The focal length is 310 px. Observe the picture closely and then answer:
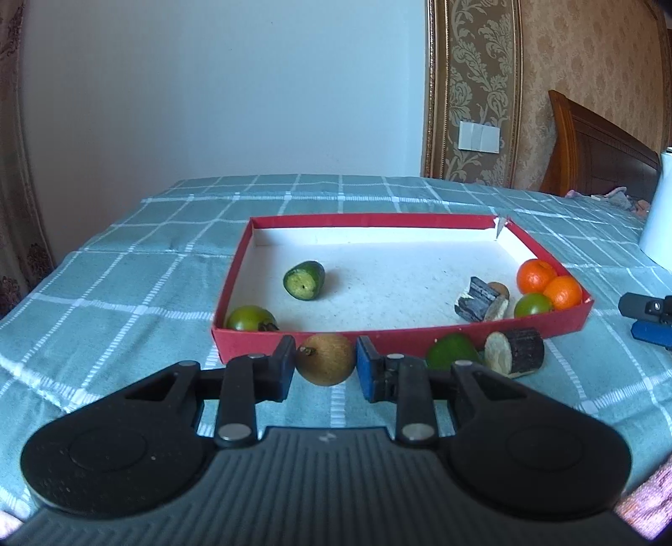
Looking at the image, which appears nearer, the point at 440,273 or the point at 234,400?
the point at 234,400

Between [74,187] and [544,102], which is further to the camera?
[544,102]

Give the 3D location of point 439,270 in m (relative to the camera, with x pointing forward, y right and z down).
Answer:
(0.309, 0.116, 0.004)

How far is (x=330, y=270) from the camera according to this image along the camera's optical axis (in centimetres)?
30.3

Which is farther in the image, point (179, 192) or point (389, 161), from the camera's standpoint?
point (389, 161)

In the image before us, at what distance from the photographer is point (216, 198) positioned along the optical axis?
1.713 feet

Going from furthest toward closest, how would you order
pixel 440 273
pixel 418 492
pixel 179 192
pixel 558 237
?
1. pixel 179 192
2. pixel 558 237
3. pixel 440 273
4. pixel 418 492

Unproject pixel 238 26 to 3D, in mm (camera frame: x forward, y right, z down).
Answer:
(625, -232, -636)

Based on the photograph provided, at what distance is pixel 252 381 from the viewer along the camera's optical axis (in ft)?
0.277

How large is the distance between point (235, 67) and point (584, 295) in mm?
864

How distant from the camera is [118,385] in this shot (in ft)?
0.560

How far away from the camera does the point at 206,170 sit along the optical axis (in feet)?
2.598

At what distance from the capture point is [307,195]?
0.522 meters

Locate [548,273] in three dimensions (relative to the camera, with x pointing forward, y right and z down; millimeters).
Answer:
(246, 213, 6)

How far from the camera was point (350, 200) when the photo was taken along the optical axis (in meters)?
0.510

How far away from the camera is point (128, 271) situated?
30.2cm

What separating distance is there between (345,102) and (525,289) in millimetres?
722

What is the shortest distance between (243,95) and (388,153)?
446 mm

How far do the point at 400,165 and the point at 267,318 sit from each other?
2.710 feet

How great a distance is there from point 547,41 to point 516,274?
49.04 inches

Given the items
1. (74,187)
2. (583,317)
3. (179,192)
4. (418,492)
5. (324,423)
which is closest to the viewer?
(418,492)

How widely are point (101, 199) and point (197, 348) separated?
2.684 feet

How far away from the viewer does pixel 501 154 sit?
0.890 metres
